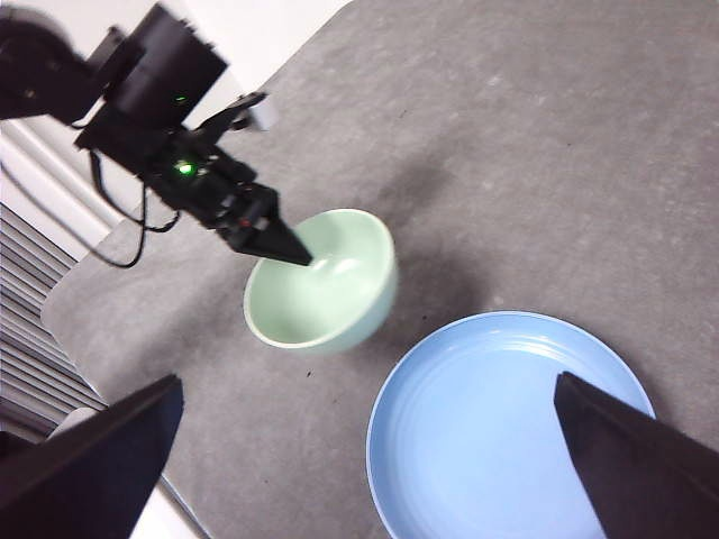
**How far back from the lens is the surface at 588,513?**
325 mm

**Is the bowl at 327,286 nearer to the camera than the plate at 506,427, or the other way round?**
the plate

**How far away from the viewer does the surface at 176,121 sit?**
356 mm

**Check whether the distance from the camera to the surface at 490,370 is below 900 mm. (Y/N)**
Y

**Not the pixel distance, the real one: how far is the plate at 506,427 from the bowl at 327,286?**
188 mm

